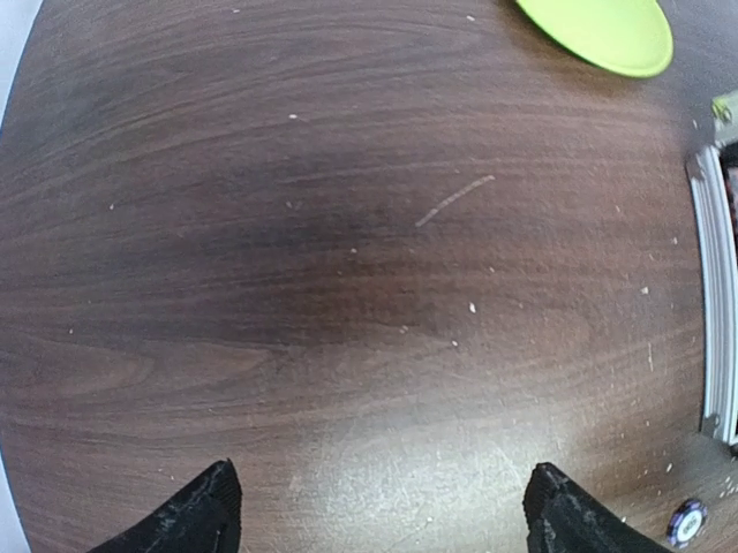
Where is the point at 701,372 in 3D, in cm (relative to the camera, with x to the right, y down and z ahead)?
(23.3, 6.1, 20.9)

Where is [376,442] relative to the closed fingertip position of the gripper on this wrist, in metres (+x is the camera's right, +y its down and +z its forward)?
(-0.002, 0.032, 0.108)

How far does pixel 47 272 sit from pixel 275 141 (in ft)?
0.608

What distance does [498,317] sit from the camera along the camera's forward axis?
20.8 cm

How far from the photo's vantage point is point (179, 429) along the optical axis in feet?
0.649

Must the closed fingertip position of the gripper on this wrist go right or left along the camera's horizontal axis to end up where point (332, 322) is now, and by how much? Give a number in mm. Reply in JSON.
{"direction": "left", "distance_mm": 26}

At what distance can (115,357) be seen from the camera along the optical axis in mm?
200

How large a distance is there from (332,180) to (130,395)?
0.587ft

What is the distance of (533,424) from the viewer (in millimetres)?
204

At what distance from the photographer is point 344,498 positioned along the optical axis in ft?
0.649

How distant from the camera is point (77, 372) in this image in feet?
0.649

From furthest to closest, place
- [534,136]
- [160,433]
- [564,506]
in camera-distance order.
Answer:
[534,136] → [160,433] → [564,506]

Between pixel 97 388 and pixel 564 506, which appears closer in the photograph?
pixel 564 506

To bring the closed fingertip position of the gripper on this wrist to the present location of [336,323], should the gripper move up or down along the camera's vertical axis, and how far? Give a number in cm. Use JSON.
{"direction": "up", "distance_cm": 3.4}

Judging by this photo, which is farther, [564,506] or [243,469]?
[243,469]

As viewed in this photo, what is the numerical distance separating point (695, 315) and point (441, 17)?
275mm

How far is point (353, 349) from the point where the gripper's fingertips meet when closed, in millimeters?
114

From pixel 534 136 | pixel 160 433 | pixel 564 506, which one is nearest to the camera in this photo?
pixel 564 506

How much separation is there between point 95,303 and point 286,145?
157 mm

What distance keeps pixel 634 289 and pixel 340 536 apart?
236 millimetres

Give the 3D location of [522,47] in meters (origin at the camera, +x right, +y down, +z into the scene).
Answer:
(0.101, -0.167, 0.223)

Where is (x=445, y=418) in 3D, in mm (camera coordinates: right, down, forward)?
(37, 72, 203)

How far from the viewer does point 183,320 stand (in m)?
0.203

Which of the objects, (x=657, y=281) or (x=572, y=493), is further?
(x=657, y=281)

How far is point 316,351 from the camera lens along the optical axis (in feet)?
0.669

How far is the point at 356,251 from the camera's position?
8.21 inches

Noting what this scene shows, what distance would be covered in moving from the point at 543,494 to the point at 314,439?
145 millimetres
